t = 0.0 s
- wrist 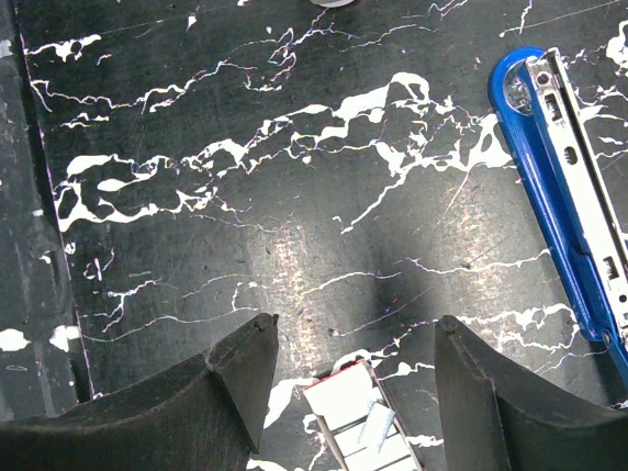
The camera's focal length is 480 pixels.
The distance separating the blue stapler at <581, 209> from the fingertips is thirteen centimetres.
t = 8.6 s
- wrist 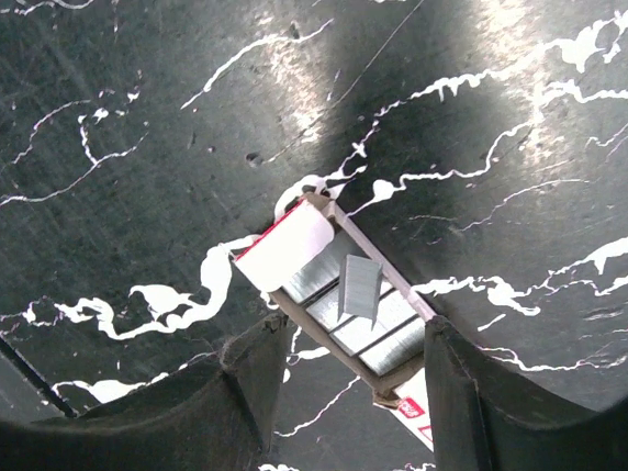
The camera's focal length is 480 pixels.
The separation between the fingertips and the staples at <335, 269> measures two centimetres.
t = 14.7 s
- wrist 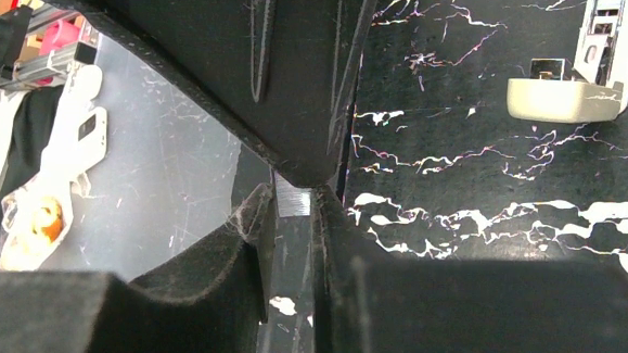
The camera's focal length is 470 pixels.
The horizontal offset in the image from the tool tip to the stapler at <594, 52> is fifteen centimetres right.
